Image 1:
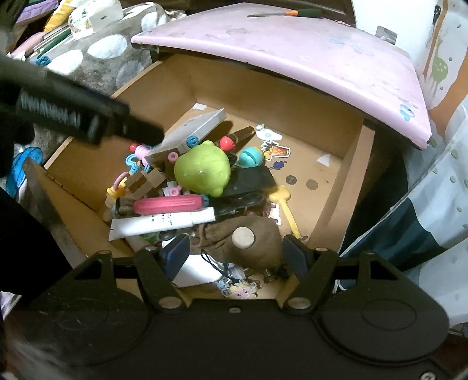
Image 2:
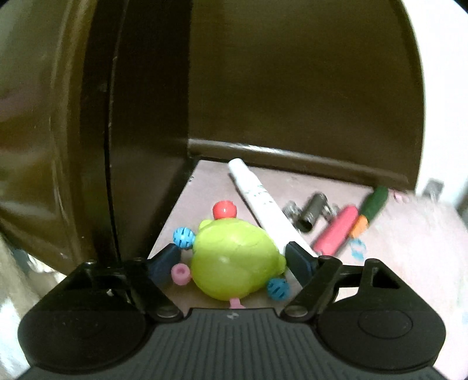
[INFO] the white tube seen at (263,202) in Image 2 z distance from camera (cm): 19.5
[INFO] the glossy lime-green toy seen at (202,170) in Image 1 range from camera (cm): 24.7
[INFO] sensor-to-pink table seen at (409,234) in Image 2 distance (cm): 19.7
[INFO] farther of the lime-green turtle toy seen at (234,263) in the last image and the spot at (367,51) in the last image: spot at (367,51) in the last image
